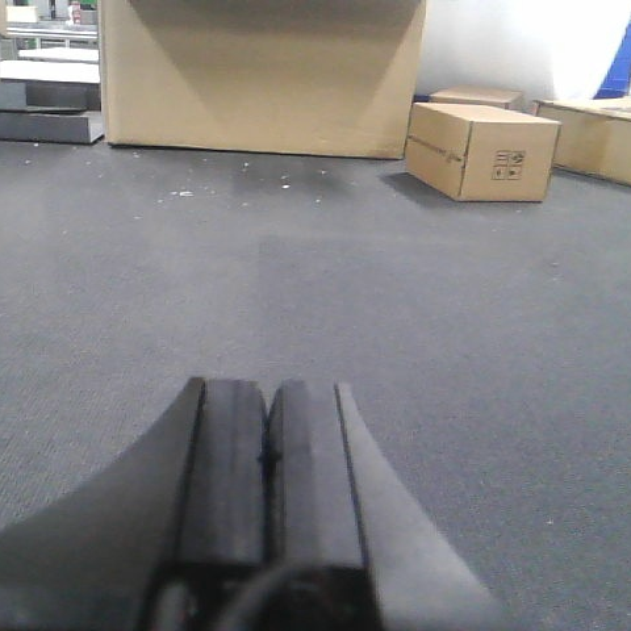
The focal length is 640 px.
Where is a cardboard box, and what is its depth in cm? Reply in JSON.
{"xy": [475, 151], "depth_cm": 74.6}
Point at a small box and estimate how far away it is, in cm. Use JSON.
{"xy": [469, 95], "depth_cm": 100.3}
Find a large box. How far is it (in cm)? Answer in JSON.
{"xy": [250, 75], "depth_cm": 91.2}
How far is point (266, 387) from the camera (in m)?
0.38
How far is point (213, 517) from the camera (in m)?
0.08
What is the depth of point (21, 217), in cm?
63.8
